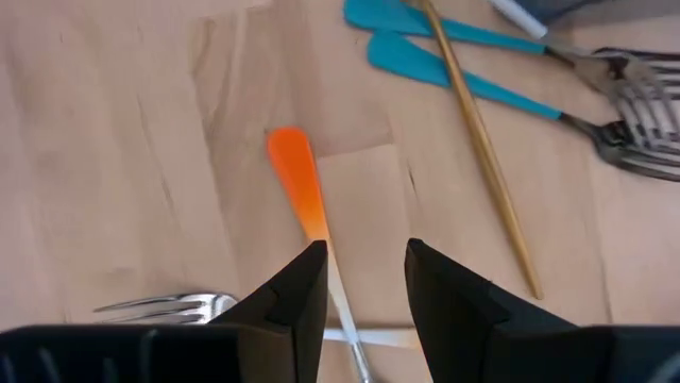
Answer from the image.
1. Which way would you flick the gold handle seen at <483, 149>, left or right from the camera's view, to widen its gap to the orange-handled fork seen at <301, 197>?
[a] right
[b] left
[a]
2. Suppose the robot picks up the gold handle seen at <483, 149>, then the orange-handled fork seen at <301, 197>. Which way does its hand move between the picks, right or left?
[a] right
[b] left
[b]
